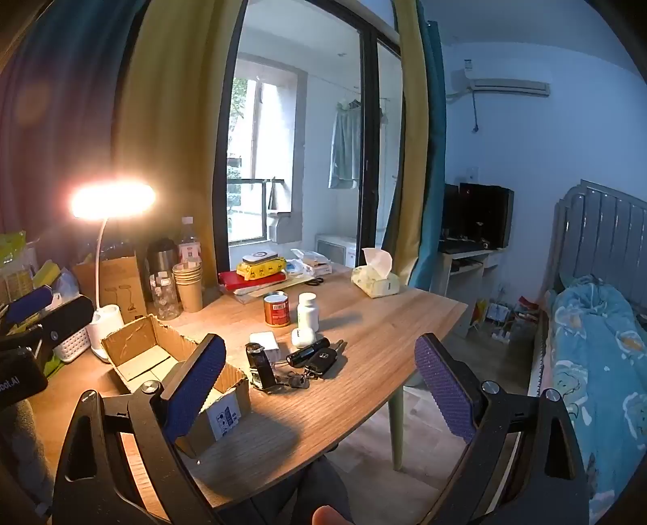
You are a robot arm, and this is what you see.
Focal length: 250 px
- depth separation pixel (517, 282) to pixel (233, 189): 0.9 meters
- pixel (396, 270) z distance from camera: 1.3 meters
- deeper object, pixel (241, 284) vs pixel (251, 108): pixel (251, 108)
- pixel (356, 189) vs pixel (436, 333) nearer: pixel (436, 333)
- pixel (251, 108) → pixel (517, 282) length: 3.1 meters
